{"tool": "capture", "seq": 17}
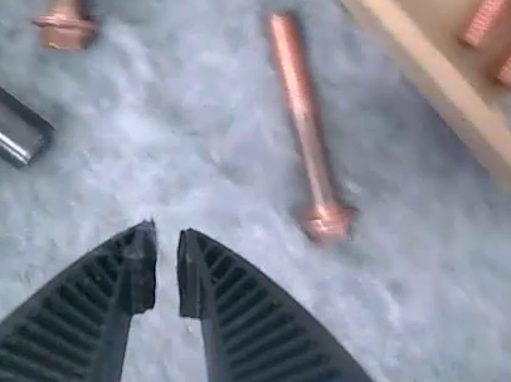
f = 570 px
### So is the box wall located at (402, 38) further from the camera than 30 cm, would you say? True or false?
false

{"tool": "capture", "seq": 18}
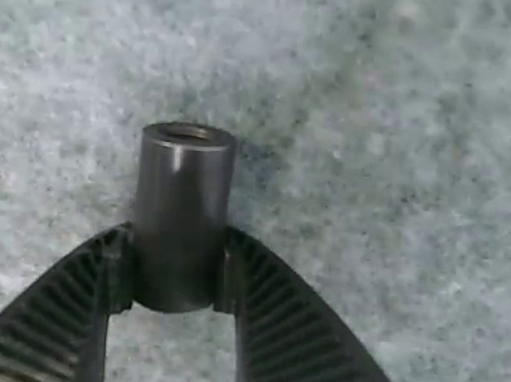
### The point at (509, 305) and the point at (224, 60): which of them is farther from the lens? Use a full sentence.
Out of the point at (509, 305) and the point at (224, 60), the one further from the camera is the point at (509, 305).

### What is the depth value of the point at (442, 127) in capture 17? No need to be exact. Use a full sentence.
The estimated depth of the point at (442, 127) in capture 17 from the camera is 20 cm.

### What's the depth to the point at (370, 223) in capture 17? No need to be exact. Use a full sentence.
In camera coordinates, the point at (370, 223) in capture 17 has a depth of 21 cm.

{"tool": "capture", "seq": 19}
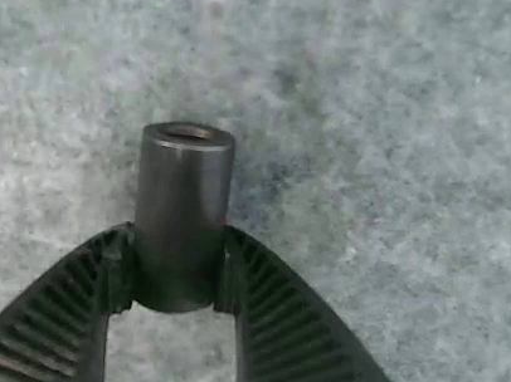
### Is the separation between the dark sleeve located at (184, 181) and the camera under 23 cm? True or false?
true

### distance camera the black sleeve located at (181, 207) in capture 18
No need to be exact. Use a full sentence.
The depth of the black sleeve located at (181, 207) in capture 18 is 11 cm.

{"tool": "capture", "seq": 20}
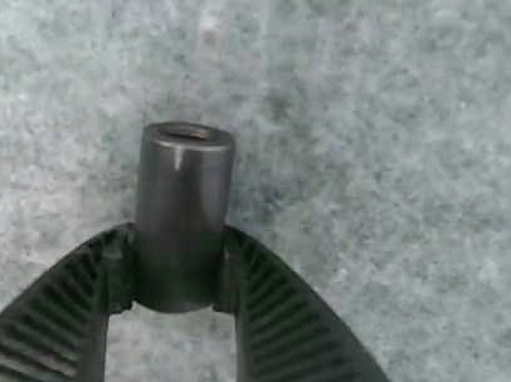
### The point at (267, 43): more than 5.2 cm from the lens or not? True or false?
true

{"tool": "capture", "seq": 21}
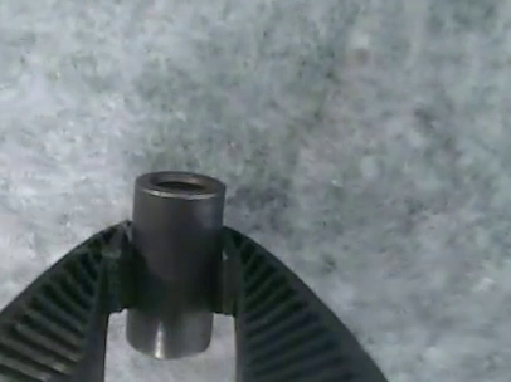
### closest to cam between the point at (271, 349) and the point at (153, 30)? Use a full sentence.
The point at (271, 349) and the point at (153, 30) differ in depth, and the closer of them is the point at (271, 349).

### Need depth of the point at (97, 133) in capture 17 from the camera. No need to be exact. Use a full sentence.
The point at (97, 133) in capture 17 is at a depth of 20 cm.

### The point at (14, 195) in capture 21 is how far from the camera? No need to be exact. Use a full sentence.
The point at (14, 195) in capture 21 sits 13 cm from the camera.

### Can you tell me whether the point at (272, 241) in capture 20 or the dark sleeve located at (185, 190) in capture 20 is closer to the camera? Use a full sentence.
In the depth comparison of the point at (272, 241) in capture 20 and the dark sleeve located at (185, 190) in capture 20, the closer one is the dark sleeve located at (185, 190) in capture 20.

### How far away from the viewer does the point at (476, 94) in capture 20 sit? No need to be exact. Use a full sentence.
The distance from the camera to the point at (476, 94) in capture 20 is 13 cm.

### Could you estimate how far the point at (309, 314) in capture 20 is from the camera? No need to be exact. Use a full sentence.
The point at (309, 314) in capture 20 has a depth from the camera of 10 cm.

